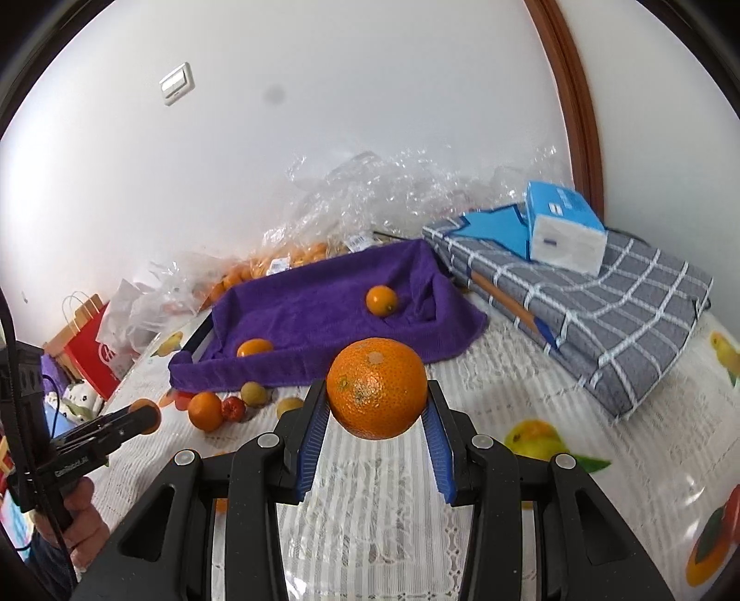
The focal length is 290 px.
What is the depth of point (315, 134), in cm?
46.4
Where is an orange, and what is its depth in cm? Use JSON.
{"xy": [376, 380], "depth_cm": 9.9}
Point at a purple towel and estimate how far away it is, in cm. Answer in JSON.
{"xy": [312, 311], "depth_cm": 36.1}
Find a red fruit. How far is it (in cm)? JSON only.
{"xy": [232, 407], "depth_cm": 22.9}
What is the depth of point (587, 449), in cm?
12.9
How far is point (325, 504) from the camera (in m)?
0.15
